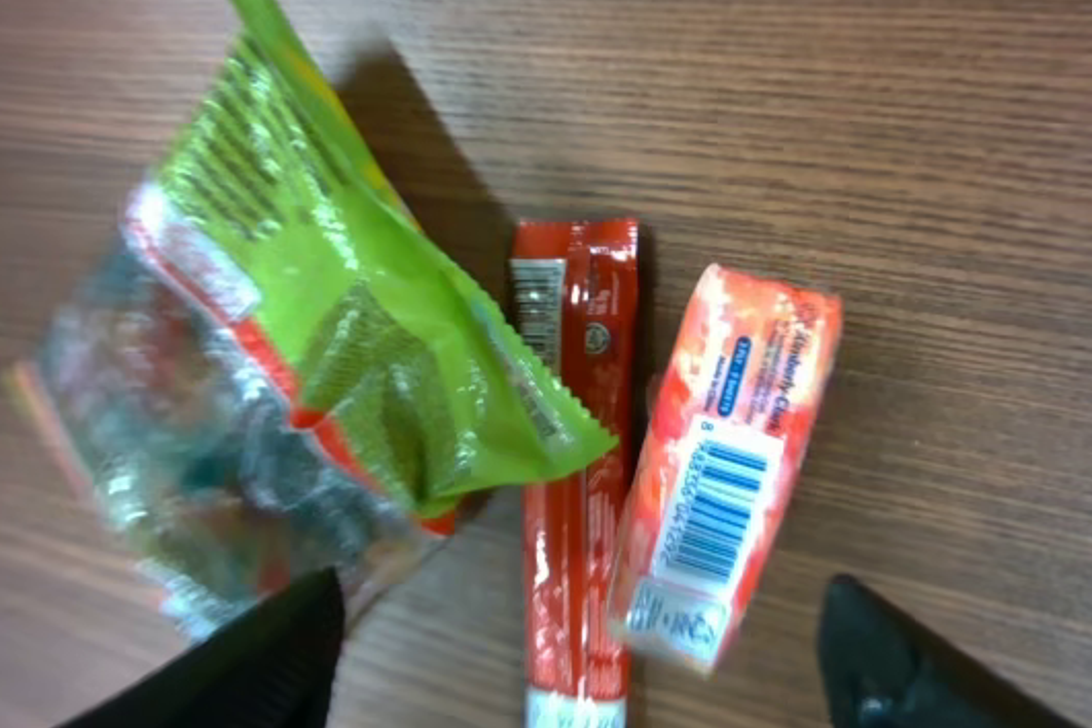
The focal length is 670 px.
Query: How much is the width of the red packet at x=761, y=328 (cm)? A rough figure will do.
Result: It measures about 3cm.
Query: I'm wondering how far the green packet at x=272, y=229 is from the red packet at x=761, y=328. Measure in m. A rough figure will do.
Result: I get 0.13m.
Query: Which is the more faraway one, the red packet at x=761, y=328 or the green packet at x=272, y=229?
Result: The farther one is the green packet.
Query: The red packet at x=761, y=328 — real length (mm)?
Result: I make the red packet at x=761, y=328 about 71mm.
